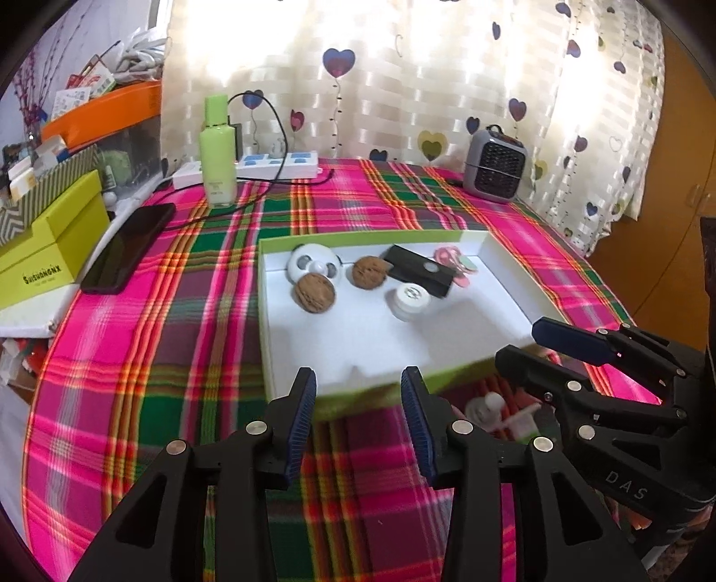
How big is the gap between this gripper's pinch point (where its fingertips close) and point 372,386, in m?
0.012

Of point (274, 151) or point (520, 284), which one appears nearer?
point (520, 284)

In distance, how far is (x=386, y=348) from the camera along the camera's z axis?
19.9 centimetres

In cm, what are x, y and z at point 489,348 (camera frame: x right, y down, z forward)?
(10.9, 3.7, 20.8)

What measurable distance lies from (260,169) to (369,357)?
0.351 m

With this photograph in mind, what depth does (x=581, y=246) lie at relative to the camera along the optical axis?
74.3cm

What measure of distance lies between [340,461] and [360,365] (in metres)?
0.068

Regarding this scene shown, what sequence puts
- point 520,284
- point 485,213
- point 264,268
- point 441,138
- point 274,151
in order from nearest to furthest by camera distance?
point 264,268, point 520,284, point 485,213, point 274,151, point 441,138

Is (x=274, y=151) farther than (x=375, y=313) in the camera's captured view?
Yes

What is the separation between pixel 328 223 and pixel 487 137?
0.328m

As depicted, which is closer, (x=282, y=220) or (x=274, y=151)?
(x=282, y=220)

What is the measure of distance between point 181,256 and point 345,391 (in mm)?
231

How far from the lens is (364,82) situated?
1.345 ft

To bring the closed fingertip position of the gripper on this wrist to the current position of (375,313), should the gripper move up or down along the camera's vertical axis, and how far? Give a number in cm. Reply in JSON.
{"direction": "up", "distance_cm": 2.7}

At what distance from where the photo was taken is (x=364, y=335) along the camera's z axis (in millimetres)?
204

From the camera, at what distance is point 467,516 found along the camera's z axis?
0.044 metres

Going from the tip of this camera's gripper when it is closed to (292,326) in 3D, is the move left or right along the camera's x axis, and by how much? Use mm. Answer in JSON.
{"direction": "left", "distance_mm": 48}

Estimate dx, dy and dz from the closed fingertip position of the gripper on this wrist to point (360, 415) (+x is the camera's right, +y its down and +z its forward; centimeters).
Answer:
(0.2, 3.4, 3.1)

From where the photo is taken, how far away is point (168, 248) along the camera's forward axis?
0.811 ft

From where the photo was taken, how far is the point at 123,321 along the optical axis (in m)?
0.179

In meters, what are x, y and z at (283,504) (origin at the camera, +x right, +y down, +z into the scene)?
(-0.041, 0.109, 0.117)

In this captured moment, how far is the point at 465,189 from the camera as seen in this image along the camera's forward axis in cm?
45.7

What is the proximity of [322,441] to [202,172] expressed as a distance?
1.092 ft

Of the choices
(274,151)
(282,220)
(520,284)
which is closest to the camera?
(520,284)

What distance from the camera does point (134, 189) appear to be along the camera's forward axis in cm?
36.5

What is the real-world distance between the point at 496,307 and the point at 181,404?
277 mm

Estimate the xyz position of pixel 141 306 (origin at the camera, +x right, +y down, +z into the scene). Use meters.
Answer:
(-0.196, 0.002, 0.194)
